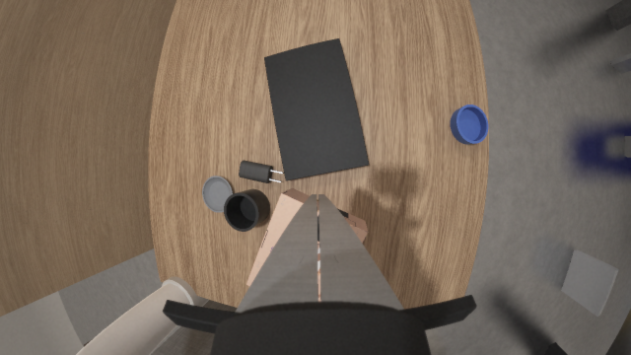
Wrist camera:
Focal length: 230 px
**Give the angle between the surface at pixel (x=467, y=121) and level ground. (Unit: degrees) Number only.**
0

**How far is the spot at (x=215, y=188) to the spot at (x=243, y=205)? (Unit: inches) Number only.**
2.2

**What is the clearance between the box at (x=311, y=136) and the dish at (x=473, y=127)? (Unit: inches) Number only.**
5.2

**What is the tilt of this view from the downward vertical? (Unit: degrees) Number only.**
9

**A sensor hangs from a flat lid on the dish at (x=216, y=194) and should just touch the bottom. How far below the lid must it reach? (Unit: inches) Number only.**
0.3

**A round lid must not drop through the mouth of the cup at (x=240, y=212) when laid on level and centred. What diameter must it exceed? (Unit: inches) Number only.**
1.8

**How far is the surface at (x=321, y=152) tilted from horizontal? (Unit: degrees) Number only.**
0

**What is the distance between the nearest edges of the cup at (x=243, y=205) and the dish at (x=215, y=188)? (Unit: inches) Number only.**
0.3

